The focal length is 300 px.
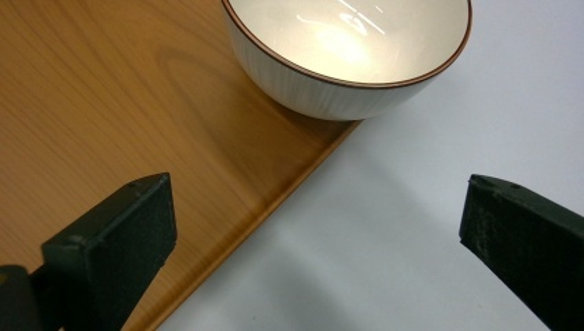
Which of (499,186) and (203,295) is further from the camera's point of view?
(203,295)

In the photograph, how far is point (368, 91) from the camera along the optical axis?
0.377 ft

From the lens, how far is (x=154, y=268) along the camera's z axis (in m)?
0.08

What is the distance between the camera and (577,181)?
0.19 m

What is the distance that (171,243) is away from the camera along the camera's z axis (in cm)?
8.8

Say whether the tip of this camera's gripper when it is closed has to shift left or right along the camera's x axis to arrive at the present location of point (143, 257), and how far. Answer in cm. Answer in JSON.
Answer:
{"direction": "left", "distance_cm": 4.6}

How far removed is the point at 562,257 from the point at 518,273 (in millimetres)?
13

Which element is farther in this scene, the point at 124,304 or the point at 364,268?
the point at 364,268

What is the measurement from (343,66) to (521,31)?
154 mm

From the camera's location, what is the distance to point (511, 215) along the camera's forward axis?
7.4 centimetres

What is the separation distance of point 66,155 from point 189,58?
8.4cm

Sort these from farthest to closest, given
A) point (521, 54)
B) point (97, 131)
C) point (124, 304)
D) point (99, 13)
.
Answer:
1. point (521, 54)
2. point (99, 13)
3. point (97, 131)
4. point (124, 304)

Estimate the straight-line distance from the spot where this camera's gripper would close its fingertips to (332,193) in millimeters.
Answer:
56

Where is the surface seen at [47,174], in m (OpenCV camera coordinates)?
(-0.120, 0.004, 0.147)

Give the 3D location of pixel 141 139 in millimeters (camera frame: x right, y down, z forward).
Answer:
(-79, -14, 158)

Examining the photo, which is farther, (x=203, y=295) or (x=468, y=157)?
(x=468, y=157)

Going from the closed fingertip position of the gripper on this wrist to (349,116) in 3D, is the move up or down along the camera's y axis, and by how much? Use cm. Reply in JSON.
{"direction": "up", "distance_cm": 3.1}

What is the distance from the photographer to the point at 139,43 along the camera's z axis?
17.7 centimetres

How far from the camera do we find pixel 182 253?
143 millimetres

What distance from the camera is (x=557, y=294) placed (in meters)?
0.07

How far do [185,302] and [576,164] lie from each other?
0.823 ft

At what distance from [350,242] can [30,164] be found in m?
0.17

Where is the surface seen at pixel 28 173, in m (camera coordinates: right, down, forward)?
(-0.129, 0.003, 0.146)

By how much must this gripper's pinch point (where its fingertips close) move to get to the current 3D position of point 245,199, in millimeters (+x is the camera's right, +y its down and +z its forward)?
(-32, 9, 43)

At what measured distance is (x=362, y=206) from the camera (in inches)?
6.54

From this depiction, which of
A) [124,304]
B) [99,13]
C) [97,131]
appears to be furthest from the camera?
[99,13]

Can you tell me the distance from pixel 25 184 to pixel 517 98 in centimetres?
29.8
